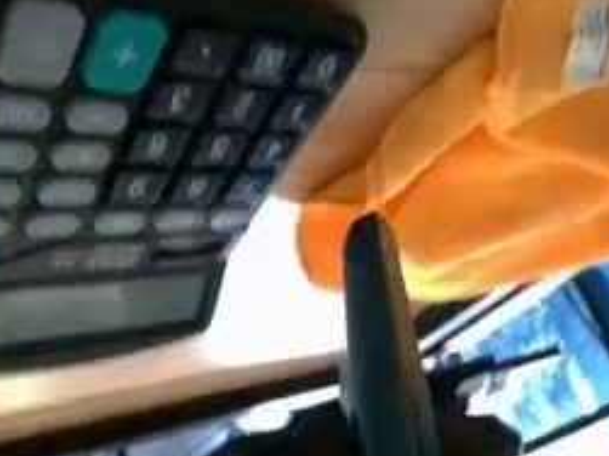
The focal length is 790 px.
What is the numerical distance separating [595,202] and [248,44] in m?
0.201

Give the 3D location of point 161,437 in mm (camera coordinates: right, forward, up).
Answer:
(-107, 581, -158)

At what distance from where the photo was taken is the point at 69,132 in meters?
0.216

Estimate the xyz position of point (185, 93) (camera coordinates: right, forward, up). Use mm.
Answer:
(-32, 223, 36)

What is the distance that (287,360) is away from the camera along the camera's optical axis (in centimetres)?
61.1

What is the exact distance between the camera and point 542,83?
296mm

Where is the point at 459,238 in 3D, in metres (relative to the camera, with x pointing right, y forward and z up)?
(0.071, 0.361, -0.005)

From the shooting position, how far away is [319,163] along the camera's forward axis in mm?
334

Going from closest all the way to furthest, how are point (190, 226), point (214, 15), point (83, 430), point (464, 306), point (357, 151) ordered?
point (214, 15), point (190, 226), point (357, 151), point (83, 430), point (464, 306)

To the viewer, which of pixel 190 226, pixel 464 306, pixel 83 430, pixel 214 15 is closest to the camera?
pixel 214 15

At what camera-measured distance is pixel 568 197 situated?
13.93 inches

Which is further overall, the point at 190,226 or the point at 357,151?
the point at 357,151

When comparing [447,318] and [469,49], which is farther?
[447,318]

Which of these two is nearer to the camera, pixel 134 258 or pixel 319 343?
pixel 134 258

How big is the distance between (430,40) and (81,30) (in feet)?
0.444

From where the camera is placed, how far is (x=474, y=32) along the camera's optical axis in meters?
0.291

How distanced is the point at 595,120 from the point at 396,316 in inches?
10.14

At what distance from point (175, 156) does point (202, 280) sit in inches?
2.97

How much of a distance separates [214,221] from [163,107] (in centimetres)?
6.4

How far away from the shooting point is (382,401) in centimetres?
8.6

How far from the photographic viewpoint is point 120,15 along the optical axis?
19.4 centimetres

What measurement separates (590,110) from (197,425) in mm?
397

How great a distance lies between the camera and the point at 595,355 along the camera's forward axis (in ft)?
12.739
